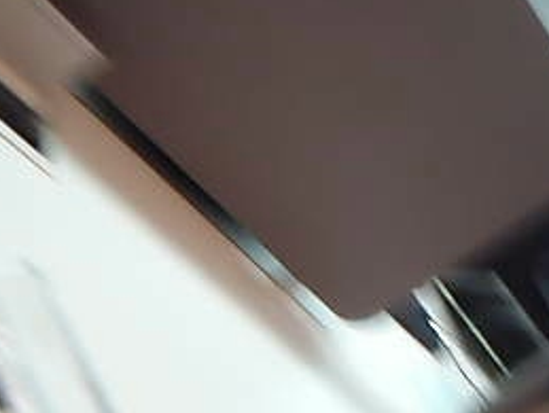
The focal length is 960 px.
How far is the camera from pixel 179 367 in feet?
2.122

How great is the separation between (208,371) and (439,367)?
749 mm

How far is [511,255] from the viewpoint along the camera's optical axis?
2.474 metres

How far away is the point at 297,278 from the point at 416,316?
467 millimetres

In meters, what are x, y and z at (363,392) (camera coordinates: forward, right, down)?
(0.972, 0.090, 0.188)

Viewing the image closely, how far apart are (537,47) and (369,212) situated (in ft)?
0.687

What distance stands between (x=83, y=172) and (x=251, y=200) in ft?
0.583

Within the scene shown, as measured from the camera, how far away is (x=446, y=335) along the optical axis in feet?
4.962

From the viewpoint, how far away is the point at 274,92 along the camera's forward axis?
0.794m

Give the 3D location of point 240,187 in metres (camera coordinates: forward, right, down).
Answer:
(0.843, -0.030, -0.017)

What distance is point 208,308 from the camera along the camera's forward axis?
762mm

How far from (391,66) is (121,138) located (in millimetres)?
241

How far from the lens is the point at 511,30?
31.13 inches

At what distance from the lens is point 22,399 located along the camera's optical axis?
43.8 cm

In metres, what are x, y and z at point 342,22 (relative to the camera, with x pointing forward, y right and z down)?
(0.765, 0.054, -0.148)

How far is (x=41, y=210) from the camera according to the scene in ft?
2.046

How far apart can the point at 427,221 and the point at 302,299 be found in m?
0.172

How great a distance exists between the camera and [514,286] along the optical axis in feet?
8.036

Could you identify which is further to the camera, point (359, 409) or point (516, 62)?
point (359, 409)
